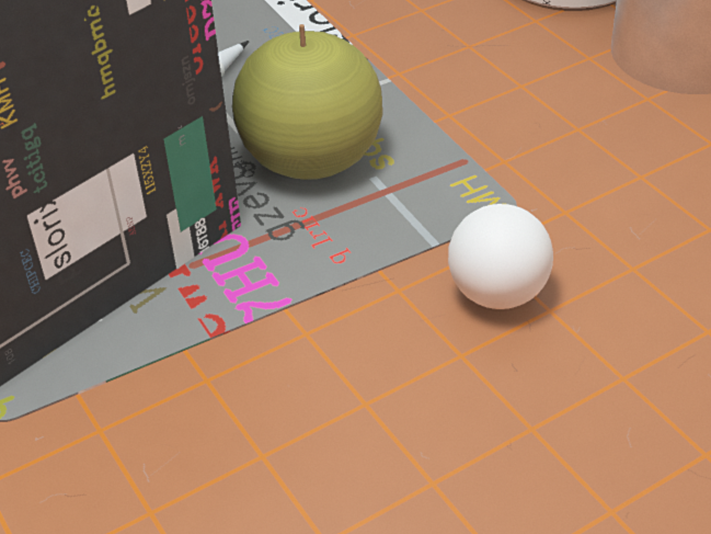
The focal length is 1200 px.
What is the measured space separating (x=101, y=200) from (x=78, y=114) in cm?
4.1

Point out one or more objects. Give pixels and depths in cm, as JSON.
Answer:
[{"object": "ball", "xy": [501, 257], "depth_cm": 46.8}]

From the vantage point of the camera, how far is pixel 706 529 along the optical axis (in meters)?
0.41

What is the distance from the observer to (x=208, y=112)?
48.9 centimetres

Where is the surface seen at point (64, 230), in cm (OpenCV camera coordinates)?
(-11.1, -1.4, 46.0)

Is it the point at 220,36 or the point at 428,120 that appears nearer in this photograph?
the point at 428,120

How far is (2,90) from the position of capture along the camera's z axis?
1.341ft

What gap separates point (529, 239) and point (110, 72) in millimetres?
172

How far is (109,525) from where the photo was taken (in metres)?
0.42

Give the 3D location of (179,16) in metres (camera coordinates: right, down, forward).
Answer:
(-0.066, -0.094, 0.453)

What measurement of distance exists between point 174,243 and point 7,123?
111 millimetres

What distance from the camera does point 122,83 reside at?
1.467ft

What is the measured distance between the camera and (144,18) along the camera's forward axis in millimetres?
440

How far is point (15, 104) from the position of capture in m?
0.42

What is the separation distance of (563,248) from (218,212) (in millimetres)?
152

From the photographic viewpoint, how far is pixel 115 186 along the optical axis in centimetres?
46.9
